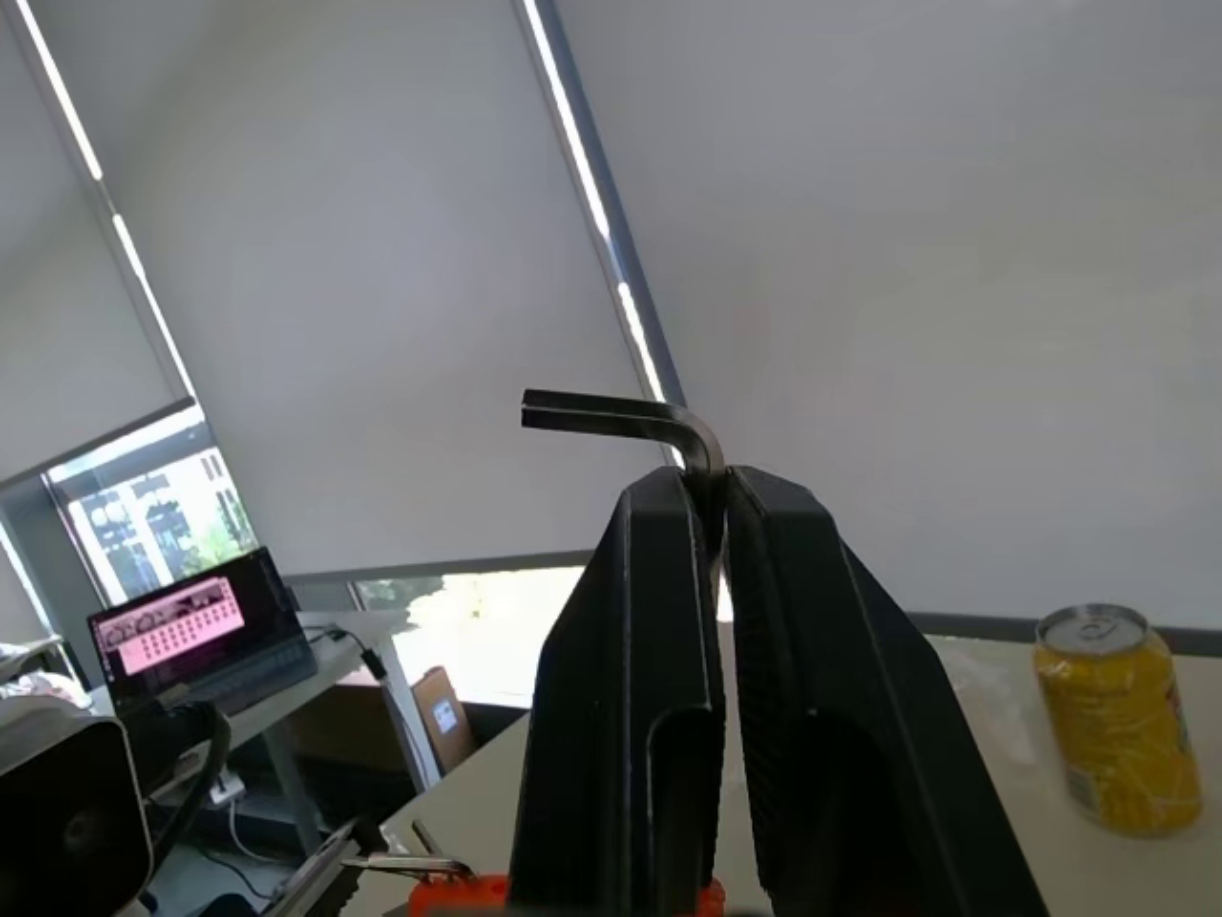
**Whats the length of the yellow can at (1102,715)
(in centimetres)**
11

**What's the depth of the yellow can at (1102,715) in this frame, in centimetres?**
36

